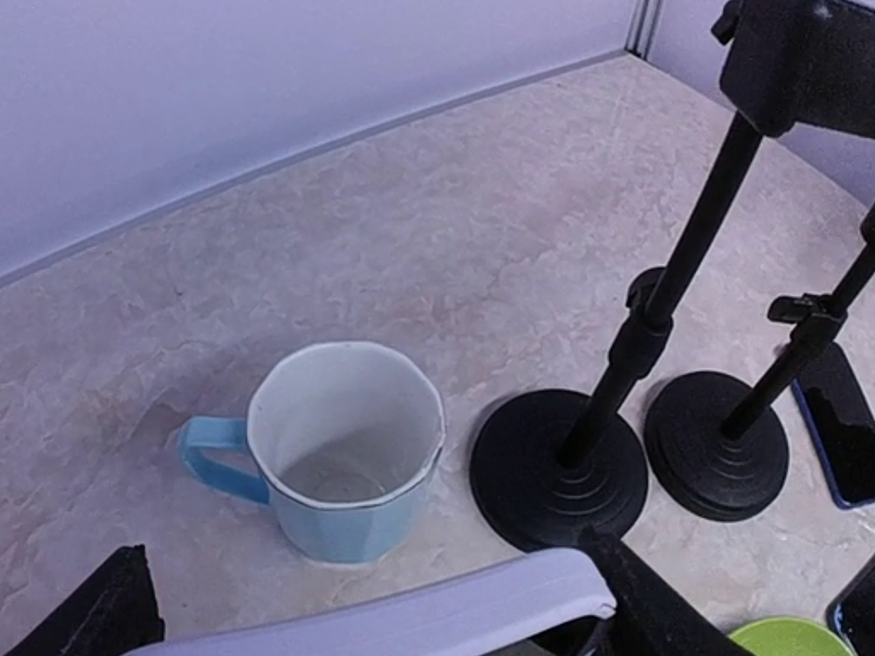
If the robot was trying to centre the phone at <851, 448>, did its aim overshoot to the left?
yes

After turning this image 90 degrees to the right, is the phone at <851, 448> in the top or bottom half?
bottom

